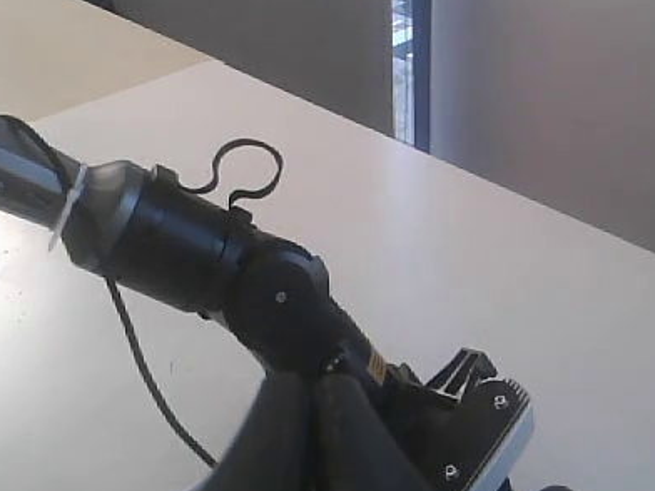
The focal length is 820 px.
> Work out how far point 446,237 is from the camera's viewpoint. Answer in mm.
882
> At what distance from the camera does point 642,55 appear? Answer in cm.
128
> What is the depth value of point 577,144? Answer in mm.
1458
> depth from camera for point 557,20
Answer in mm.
1367
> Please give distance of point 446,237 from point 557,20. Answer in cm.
66
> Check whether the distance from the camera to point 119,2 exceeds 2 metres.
Yes.
